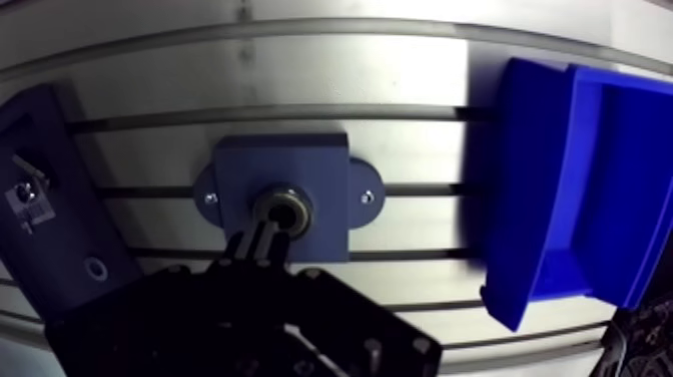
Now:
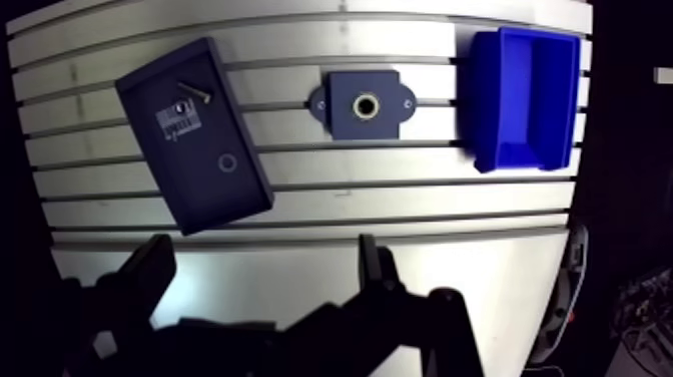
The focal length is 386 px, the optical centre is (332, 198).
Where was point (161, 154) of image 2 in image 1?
[18, 248]
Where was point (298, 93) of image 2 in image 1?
[179, 172]
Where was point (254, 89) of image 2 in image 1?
[114, 165]
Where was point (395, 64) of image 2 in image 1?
[347, 121]
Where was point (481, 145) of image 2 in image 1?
[496, 270]
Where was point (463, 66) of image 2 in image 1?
[478, 124]
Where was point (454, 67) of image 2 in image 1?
[461, 125]
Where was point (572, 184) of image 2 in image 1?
hidden
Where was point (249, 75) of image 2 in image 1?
[105, 142]
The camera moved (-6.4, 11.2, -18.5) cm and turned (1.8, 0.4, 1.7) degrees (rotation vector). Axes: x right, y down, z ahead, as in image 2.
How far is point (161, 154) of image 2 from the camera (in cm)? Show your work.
Same point in image 1: (18, 248)
Lens distortion: too large to triangulate
Depth by eye ≈ 43.6 cm
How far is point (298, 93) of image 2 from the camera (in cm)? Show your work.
Same point in image 1: (179, 172)
Lens distortion: too large to triangulate
Depth by eye ≈ 42.0 cm
